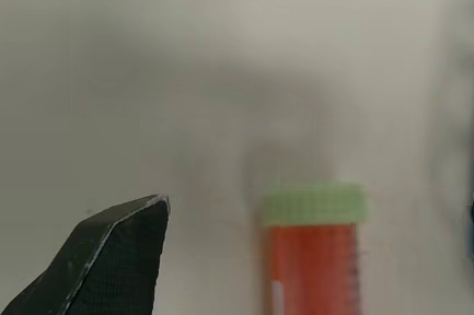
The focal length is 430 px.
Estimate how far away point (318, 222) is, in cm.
12.9
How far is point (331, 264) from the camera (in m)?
0.128
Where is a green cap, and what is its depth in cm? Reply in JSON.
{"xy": [313, 203], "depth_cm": 13.1}
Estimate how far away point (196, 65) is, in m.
0.140
